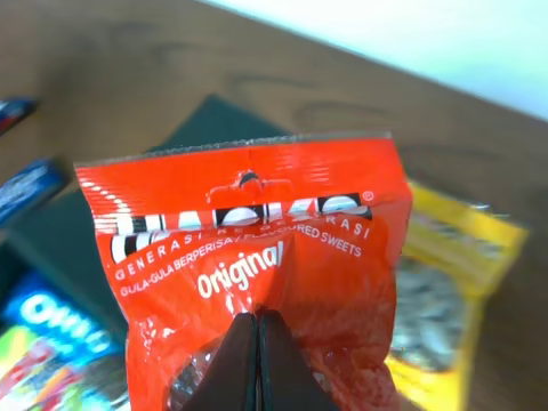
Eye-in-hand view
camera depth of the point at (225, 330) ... 10cm
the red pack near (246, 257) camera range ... 10cm
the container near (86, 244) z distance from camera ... 28cm
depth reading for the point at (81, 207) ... 30cm
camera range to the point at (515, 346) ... 30cm
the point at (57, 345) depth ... 28cm
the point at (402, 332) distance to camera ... 28cm
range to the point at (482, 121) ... 39cm
